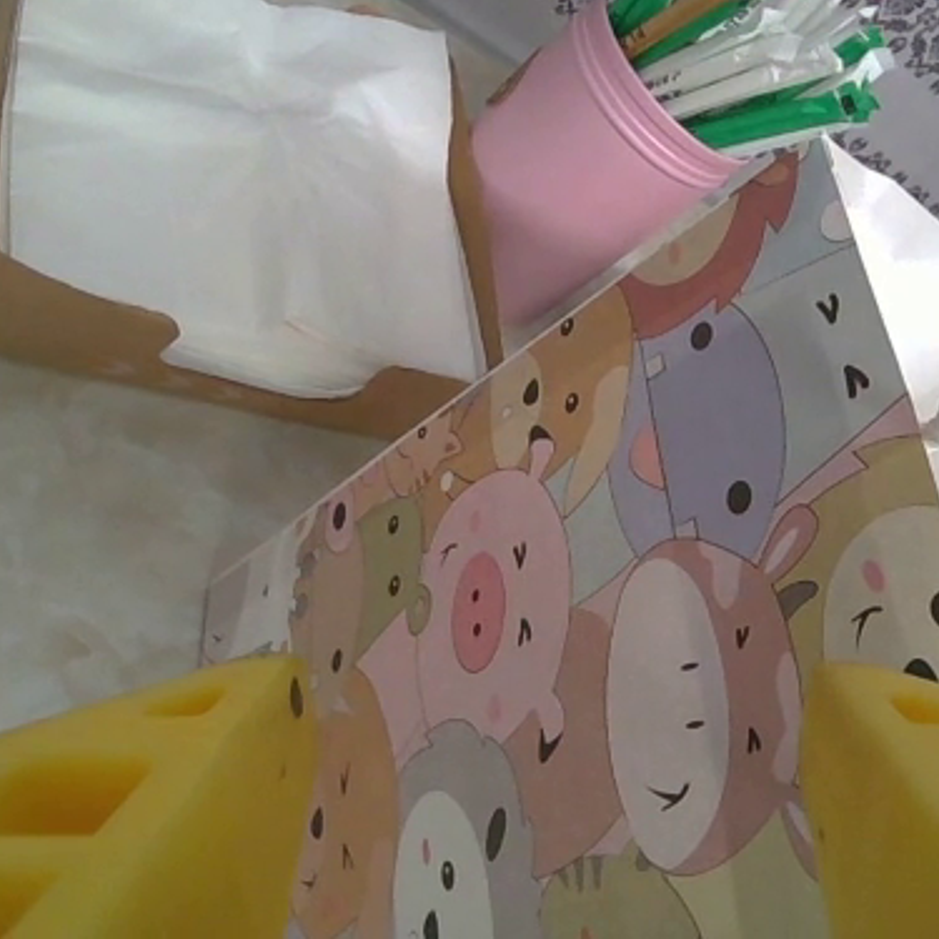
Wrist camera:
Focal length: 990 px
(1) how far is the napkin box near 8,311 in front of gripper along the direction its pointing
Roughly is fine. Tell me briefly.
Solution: 22 cm ahead.
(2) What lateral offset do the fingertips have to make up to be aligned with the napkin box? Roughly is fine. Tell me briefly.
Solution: 18 cm left to line up with the napkin box.
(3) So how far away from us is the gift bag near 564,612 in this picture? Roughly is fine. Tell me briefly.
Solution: About 20 cm from the camera.
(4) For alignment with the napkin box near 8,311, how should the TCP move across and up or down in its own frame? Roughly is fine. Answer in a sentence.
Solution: It's 18 cm left and 6 cm down in the gripper's frame.
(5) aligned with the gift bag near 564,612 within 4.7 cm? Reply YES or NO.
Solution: NO
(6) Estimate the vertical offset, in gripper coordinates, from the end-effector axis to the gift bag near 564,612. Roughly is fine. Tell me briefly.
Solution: You'd move 6 cm down.
